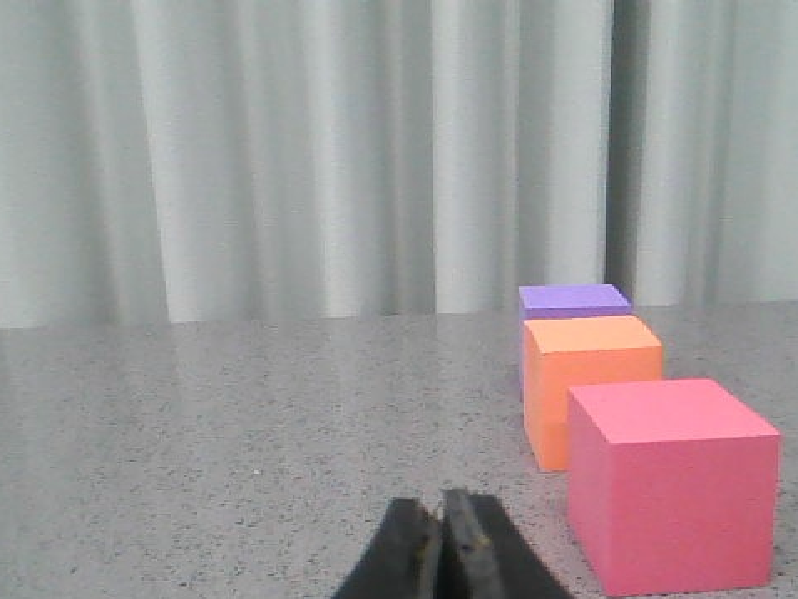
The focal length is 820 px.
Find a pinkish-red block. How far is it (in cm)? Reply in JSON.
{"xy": [675, 464], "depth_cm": 28.2}
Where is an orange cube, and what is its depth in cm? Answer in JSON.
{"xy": [569, 352], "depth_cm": 38.2}
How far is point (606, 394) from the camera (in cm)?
32.5
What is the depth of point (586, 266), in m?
0.712
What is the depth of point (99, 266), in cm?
72.7
